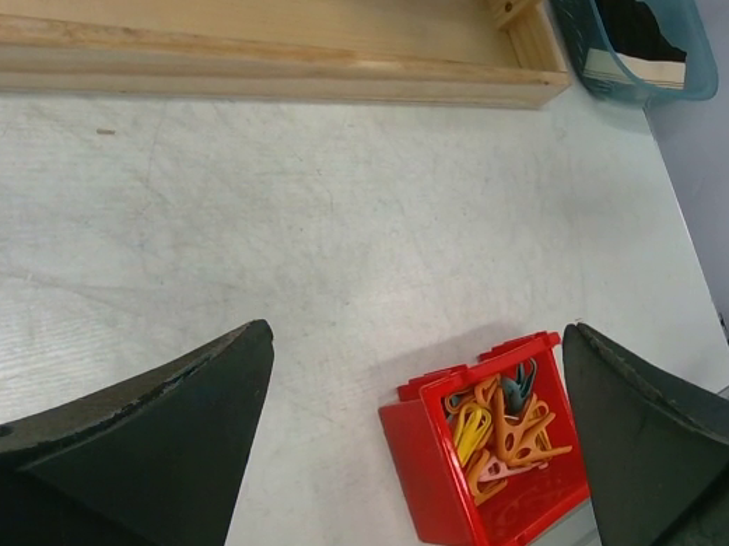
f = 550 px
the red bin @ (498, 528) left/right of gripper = right
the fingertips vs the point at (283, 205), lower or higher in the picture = lower
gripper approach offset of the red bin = 0.02 m
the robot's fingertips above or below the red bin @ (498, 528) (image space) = above
